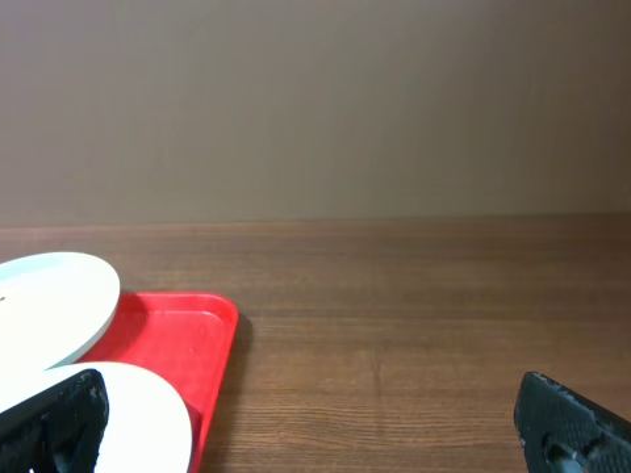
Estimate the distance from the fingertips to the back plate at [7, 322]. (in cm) ~43.0 centimeters.
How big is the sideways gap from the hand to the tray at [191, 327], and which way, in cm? Left: 11.6 centimeters.
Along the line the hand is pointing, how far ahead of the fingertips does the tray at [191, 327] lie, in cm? ~25.8 centimeters.
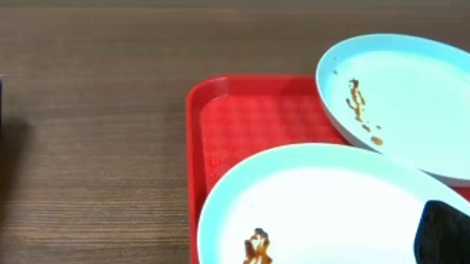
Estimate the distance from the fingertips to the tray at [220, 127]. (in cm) ~30.0 centimeters.
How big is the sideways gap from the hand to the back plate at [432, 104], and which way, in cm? Right: 22.1 centimeters.
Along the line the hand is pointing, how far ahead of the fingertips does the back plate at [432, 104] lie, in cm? ~28.7 centimeters.
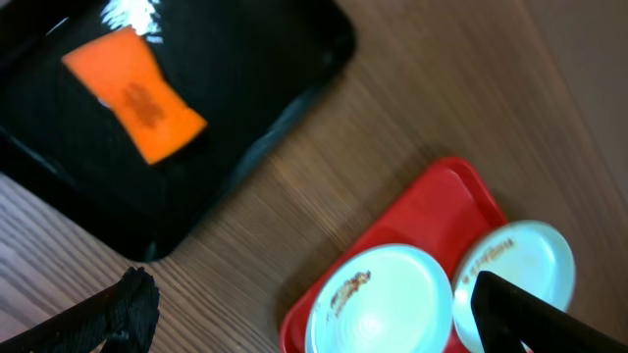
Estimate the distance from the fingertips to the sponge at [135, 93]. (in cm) ~21.6 centimeters.
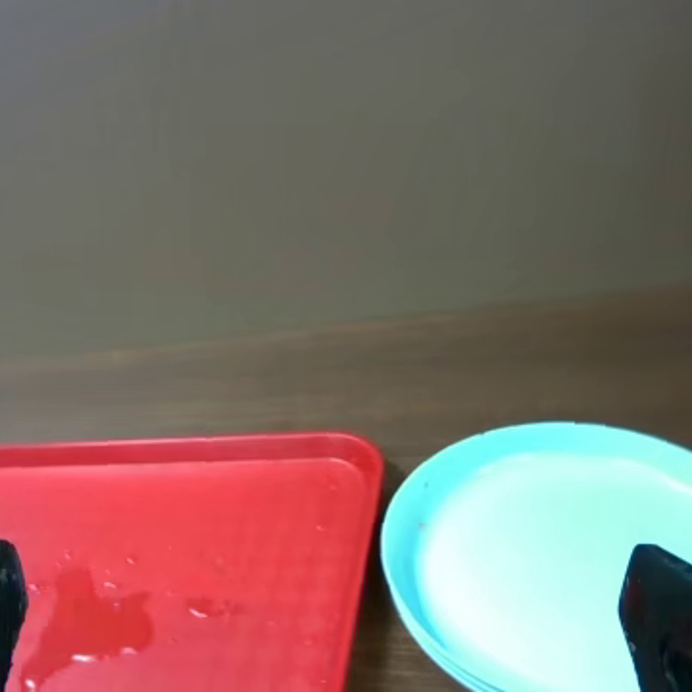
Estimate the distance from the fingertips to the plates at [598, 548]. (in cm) ~26.8 centimeters.
